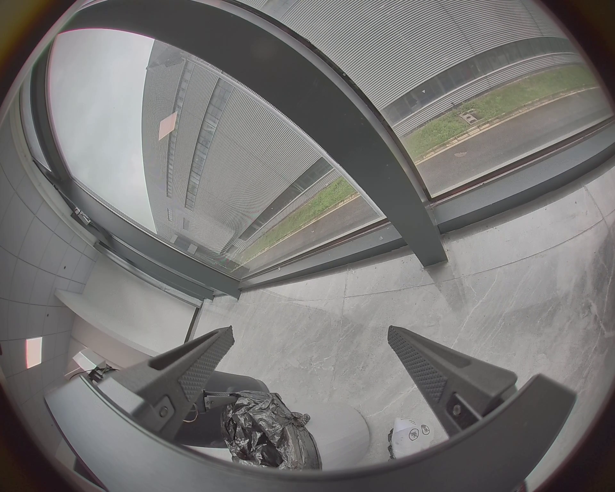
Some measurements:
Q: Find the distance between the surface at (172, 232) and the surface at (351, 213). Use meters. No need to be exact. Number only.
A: 1.08
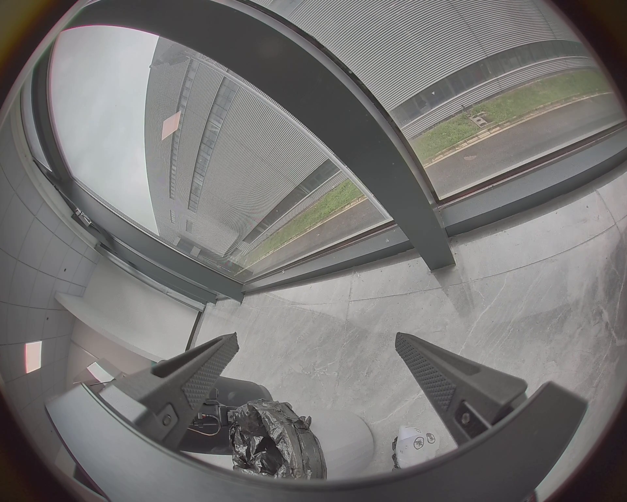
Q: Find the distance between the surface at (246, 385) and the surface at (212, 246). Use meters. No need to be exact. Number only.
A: 0.74
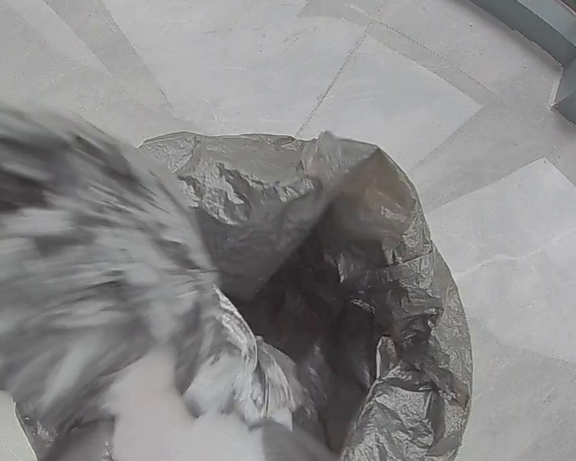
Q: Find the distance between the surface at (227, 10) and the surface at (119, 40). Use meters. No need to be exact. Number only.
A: 0.16
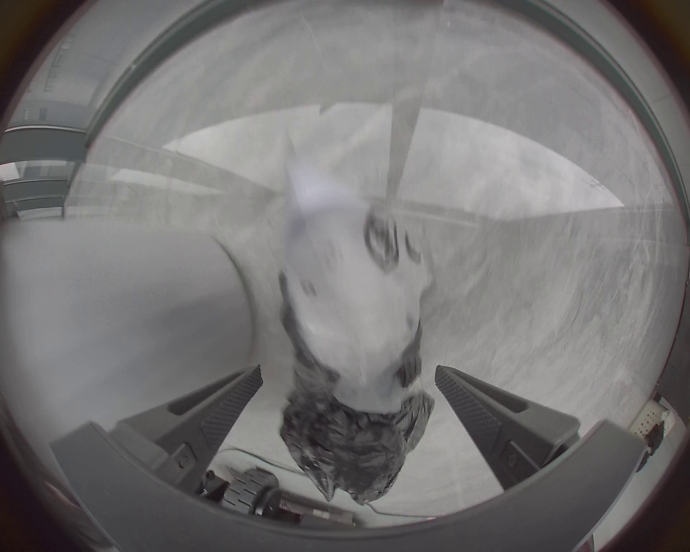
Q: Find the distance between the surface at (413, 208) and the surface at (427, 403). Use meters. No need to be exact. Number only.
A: 0.14
